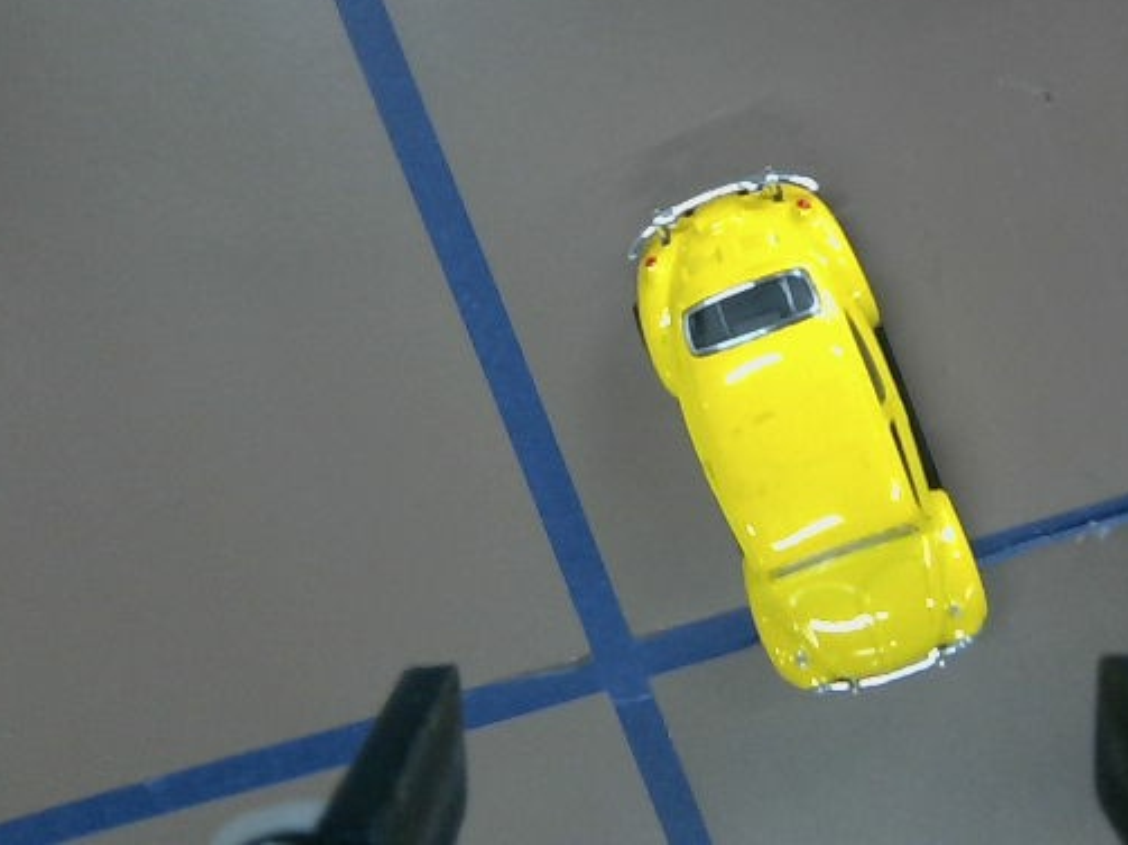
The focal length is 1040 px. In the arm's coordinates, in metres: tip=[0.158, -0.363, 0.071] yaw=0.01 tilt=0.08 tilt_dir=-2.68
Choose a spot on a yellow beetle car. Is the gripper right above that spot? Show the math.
Yellow beetle car: at (759, 317)
Spot straight below the gripper: (774, 580)
Error right in the image: about -0.002 m
Error up in the image: about 0.052 m
Image right, in the arm's axes = (cos(yaw), sin(yaw)) = (cos(0.01), sin(0.01)) = (1.000, 0.010)
Image up, in the arm's axes = (-sin(yaw), cos(yaw)) = (-0.010, 1.000)
Move = error right * image right + error up * image up = -0.002 * (1.000, 0.010) + 0.052 * (-0.010, 1.000) = (-0.003, 0.052) m
Target = tip + move = (0.158, -0.363) + (-0.003, 0.052) = (0.155, -0.311) m
Length of the move = sqrt((-0.003)^2 + 0.052^2) = 0.052 m
Lined up (within 0.02 m)? 0.052 >= 0.02, so no
